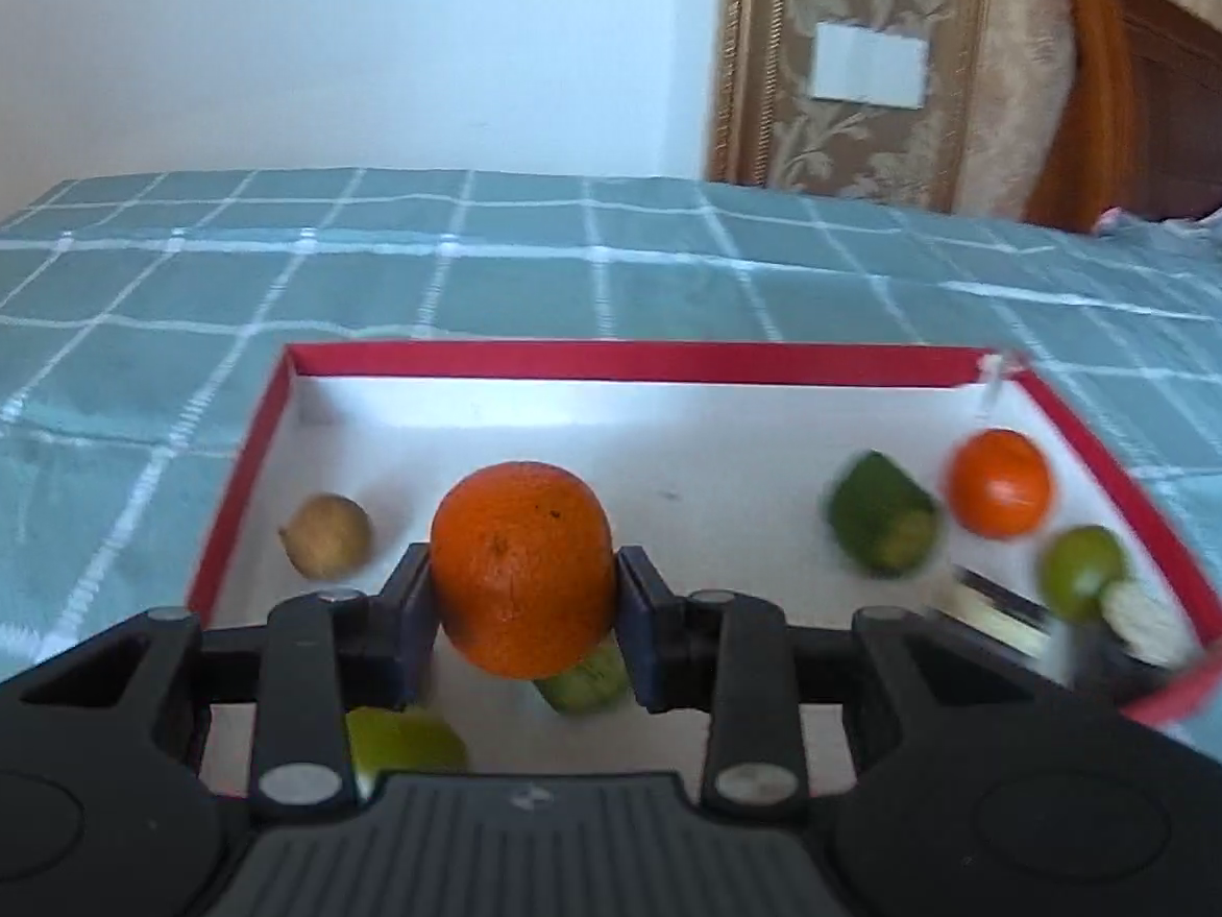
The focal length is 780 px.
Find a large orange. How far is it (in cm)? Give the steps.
Position in the image: (518, 538)
Edge pixels: (506, 462), (541, 677)
Apparent span = sqrt((541 - 506)**2 + (677 - 462)**2) = 218 px
Real span ~ 3.8 cm
Depth = focal length * real span / apparent span = 780 * 3.8 / 218 = 13.6 cm
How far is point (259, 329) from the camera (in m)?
0.368
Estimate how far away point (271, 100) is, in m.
0.740
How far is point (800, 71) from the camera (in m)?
0.782
